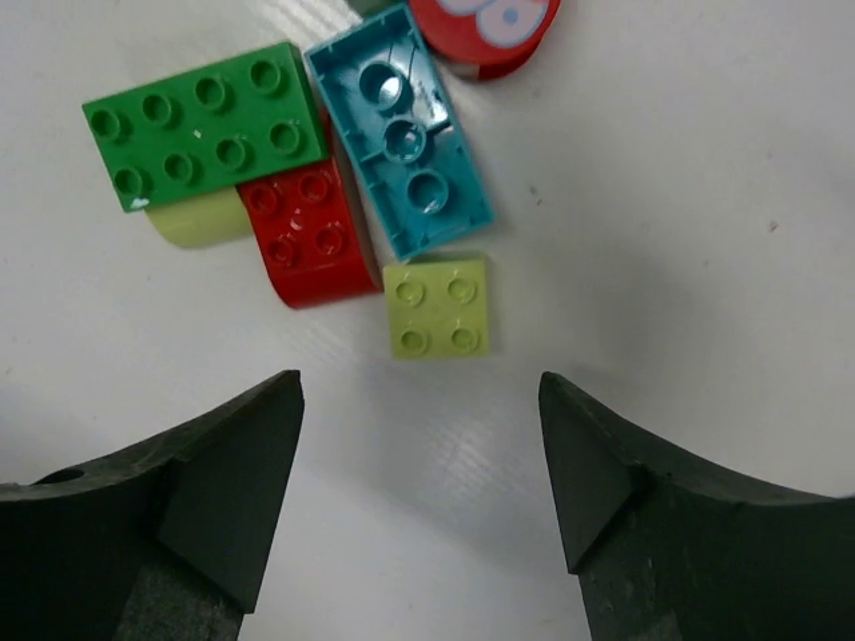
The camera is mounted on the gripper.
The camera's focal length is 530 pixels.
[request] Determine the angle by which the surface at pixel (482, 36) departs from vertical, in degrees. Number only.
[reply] 88
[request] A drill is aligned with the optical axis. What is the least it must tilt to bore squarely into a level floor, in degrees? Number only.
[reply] 18
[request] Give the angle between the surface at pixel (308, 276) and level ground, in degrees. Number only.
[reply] 17
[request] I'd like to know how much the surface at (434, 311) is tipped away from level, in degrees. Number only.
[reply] 1
